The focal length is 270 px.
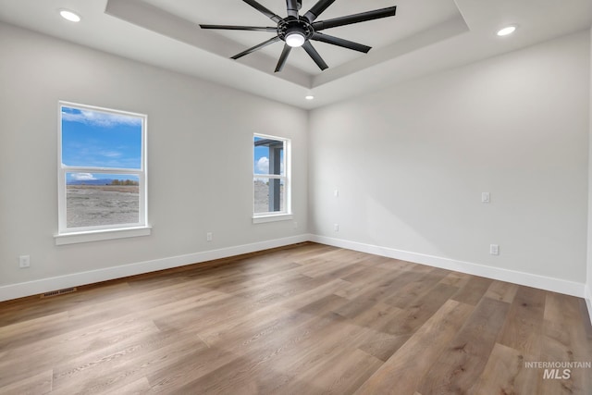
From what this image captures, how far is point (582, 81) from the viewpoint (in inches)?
110

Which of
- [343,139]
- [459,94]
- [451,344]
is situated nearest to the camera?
[451,344]

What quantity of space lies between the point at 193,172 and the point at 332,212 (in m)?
2.61

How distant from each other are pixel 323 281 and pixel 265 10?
9.17 feet

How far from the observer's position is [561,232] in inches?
115

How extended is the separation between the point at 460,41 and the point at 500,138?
1.24 m

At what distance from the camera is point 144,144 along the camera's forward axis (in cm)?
357

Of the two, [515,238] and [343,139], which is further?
[343,139]

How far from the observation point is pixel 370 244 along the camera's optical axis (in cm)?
461

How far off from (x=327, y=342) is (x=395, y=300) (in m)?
1.08

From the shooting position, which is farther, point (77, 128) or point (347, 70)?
point (347, 70)

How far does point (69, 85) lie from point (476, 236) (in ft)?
16.8

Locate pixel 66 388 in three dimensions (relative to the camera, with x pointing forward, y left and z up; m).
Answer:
(1.52, 1.29, -1.07)

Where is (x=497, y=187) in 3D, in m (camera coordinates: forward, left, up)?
(3.31, -2.45, 0.12)

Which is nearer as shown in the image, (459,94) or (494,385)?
(494,385)

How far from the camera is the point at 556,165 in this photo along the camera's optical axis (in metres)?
2.94

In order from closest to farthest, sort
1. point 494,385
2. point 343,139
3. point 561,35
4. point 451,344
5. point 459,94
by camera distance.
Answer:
point 494,385 → point 451,344 → point 561,35 → point 459,94 → point 343,139

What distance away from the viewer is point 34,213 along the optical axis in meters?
2.82

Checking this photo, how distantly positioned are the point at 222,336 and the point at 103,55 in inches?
133

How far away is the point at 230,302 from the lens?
2662mm

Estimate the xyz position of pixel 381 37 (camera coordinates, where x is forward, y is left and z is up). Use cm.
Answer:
(327, -103, 193)

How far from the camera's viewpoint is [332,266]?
3.85 m

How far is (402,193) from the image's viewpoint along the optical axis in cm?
419
